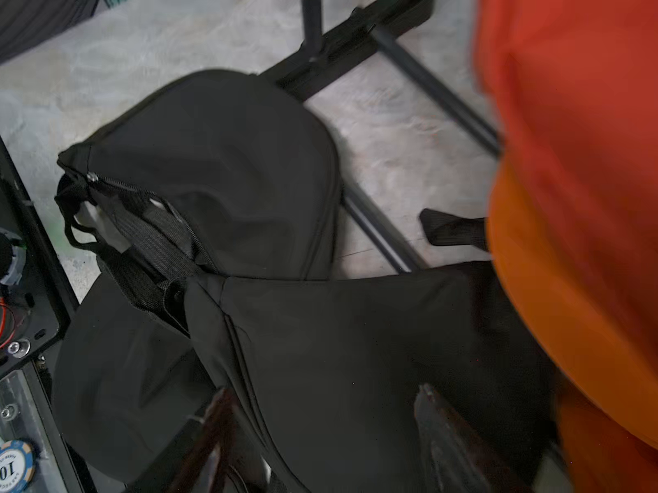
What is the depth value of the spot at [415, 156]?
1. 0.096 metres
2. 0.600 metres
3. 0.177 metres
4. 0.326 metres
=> 4
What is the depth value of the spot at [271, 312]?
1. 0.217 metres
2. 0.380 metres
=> 1
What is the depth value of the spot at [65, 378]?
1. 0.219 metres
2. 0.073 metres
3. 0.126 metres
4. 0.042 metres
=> 1
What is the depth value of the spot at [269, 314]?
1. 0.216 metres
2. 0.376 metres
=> 1
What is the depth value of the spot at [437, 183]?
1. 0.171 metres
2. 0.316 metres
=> 2
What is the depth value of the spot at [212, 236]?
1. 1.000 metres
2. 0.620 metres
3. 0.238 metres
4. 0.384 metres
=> 3
